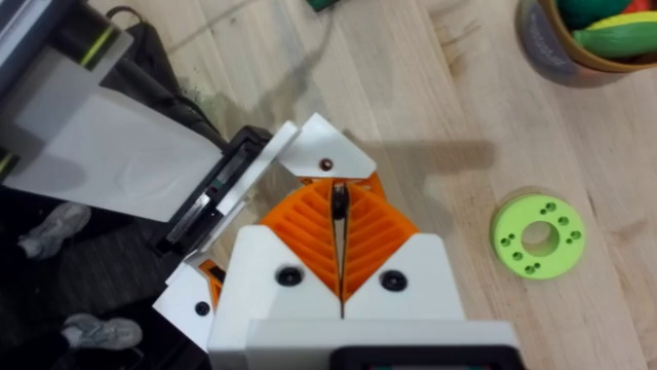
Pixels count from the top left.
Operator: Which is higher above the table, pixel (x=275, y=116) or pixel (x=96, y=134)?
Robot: pixel (x=96, y=134)
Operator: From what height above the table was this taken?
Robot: approx. 413 mm
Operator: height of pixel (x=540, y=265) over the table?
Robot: approx. 19 mm
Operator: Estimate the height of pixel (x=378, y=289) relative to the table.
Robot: approx. 323 mm
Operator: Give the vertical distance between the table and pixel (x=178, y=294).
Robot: approx. 182 mm
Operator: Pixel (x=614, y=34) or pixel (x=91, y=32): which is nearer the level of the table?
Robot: pixel (x=614, y=34)
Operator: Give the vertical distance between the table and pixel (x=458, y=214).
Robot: approx. 0 mm
